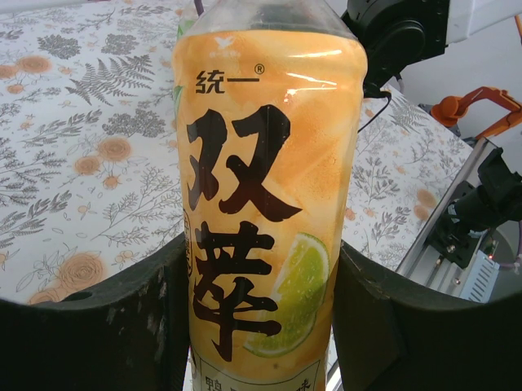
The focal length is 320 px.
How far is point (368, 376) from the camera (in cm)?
8.0
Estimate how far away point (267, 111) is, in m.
0.078
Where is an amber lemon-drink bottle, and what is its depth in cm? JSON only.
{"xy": [271, 71], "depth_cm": 7.6}
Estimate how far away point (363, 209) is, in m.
0.496
